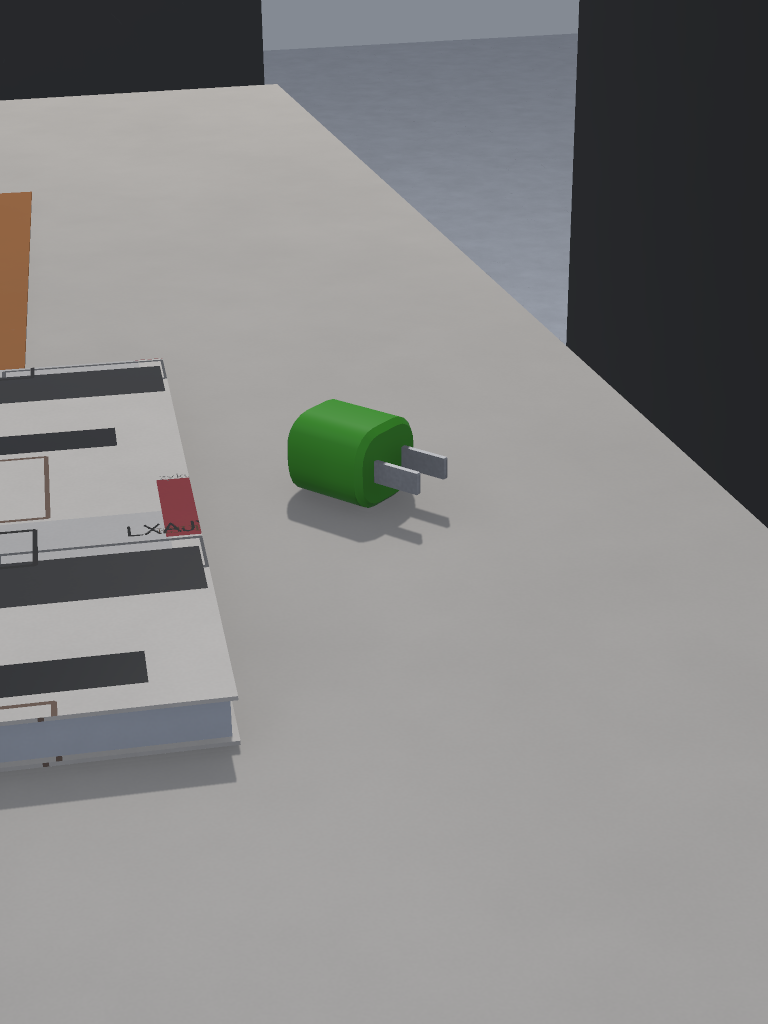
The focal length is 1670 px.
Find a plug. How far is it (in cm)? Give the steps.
Pixel: (357, 454)
Endpoints: (288, 436), (445, 478)
Span in the image = sqrt((445 - 288)^2 + (478 - 436)^2) = 163 px
Physical span: about 4.5 cm
Distance from the camera = focal length * physical span / span in the image = 1670 * 4.5 / 163 = 46.1 cm
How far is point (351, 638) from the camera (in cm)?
39.8
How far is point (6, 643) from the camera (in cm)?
37.0
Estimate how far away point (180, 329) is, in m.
0.605
